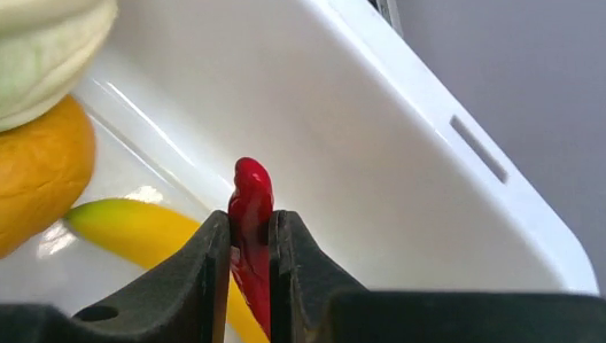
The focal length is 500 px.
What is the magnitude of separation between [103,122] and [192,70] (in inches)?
2.49

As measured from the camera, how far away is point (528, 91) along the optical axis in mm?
349

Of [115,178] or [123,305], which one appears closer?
[123,305]

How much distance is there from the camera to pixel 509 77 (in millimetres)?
361

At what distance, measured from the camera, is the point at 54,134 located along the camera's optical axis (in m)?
0.208

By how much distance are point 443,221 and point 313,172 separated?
0.225 feet

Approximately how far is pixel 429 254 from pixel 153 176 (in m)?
0.155

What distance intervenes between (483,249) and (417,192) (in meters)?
0.042

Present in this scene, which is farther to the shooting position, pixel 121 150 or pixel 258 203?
pixel 121 150

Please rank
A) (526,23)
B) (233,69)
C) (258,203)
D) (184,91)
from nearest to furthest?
(258,203) < (233,69) < (184,91) < (526,23)

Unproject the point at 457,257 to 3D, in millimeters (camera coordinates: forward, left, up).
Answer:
(248, -75, -42)

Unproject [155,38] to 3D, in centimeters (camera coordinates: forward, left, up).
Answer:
(23.8, 7.2, 6.5)

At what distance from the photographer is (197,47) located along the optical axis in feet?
0.746

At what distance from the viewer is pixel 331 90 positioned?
20.5 centimetres

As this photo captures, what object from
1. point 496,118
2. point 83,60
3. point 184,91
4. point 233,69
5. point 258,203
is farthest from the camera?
point 496,118

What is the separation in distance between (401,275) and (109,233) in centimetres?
16.5

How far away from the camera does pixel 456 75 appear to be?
0.398 metres

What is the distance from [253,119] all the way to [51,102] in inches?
3.71

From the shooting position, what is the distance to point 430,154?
20.3 cm

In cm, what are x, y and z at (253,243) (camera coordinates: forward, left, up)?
(14.2, 1.4, -2.1)

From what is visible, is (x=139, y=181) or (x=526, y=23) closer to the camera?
(x=139, y=181)

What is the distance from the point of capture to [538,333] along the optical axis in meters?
0.034

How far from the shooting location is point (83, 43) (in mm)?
195
